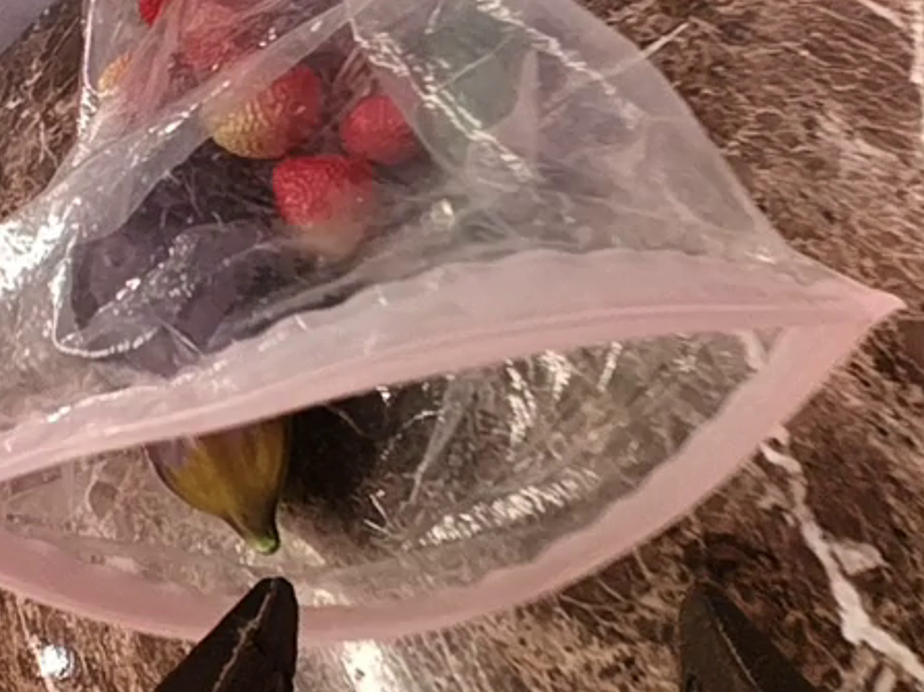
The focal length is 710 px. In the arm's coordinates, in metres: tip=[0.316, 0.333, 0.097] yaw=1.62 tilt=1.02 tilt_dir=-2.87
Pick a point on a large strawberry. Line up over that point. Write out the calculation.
Large strawberry: at (278, 122)
Where the gripper would land: (600, 624)
Error right in the picture ~ -0.078 m
Error up in the picture ~ 0.141 m
Picture right, in the arm's axes = (cos(yaw), sin(yaw)) = (cos(1.62), sin(1.62)) = (-0.049, 0.999)
Picture up, in the arm's axes = (-sin(yaw), cos(yaw)) = (-0.999, -0.049)
Move = error right * picture right + error up * picture up = -0.078 * (-0.049, 0.999) + 0.141 * (-0.999, -0.049) = (-0.137, -0.085) m
Target = tip + move = (0.316, 0.333) + (-0.137, -0.085) = (0.179, 0.248) m
Distance to move = sqrt((-0.137)**2 + (-0.085)**2) = 0.161 m
Already lined up (within 0.02 m)? 0.161 >= 0.02, so no
